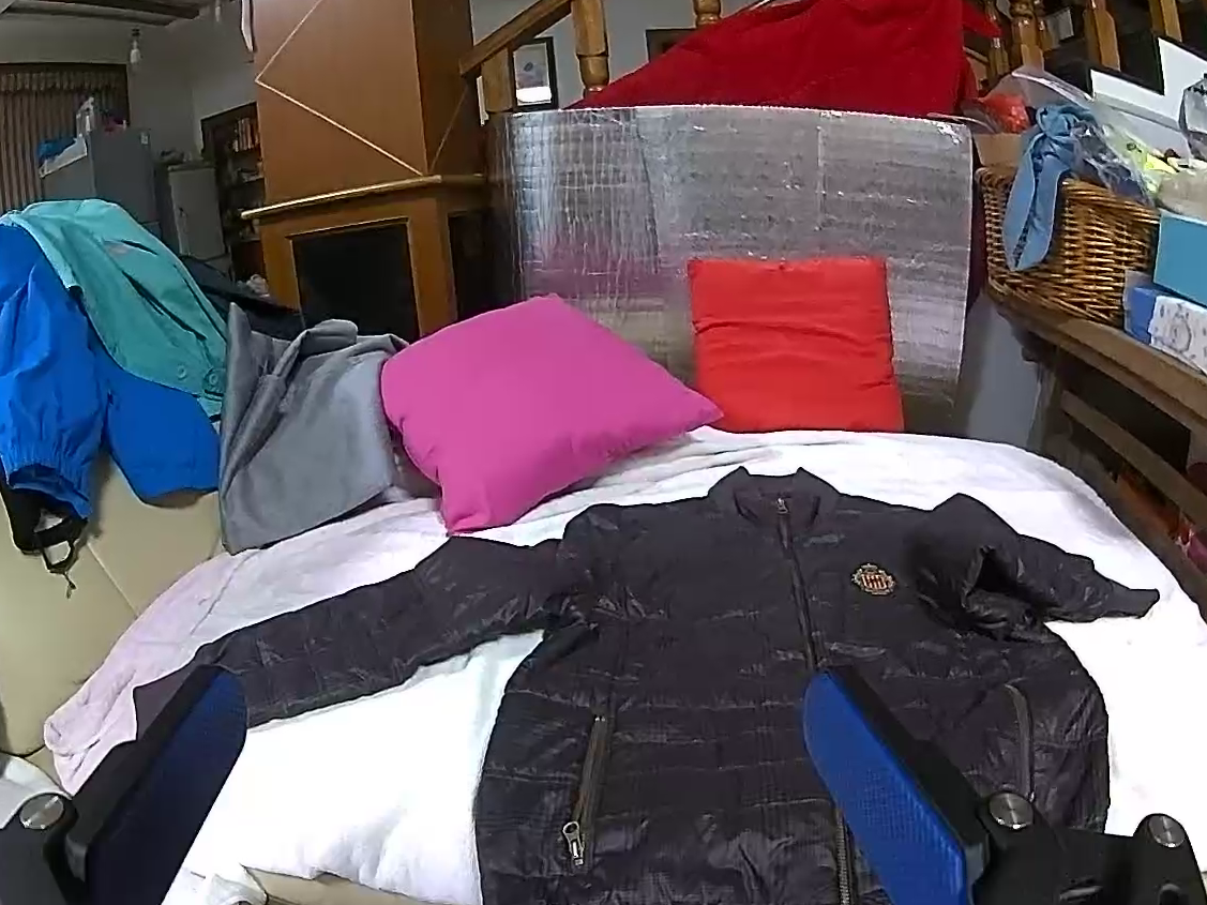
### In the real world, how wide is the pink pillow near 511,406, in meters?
approximately 0.360 meters

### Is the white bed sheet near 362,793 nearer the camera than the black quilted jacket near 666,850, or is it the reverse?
the black quilted jacket

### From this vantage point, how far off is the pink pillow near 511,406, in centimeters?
approximately 86.2 centimeters

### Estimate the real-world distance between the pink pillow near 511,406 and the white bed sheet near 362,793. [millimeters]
approximately 537 millimeters

